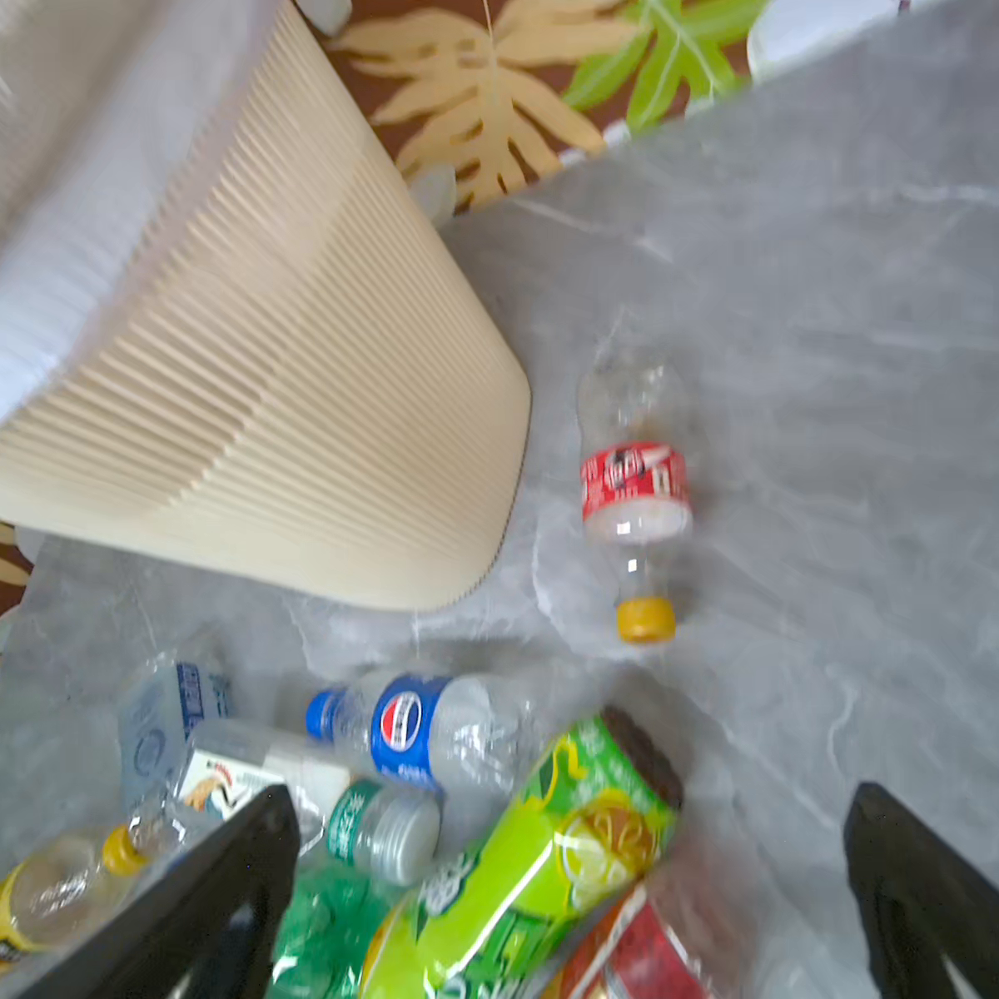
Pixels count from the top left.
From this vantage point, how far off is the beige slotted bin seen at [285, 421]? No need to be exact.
about 22 centimeters

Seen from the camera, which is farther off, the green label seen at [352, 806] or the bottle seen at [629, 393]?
the bottle

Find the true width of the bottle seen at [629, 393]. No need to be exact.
about 6 centimeters

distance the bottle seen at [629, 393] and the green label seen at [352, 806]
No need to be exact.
about 29 centimeters

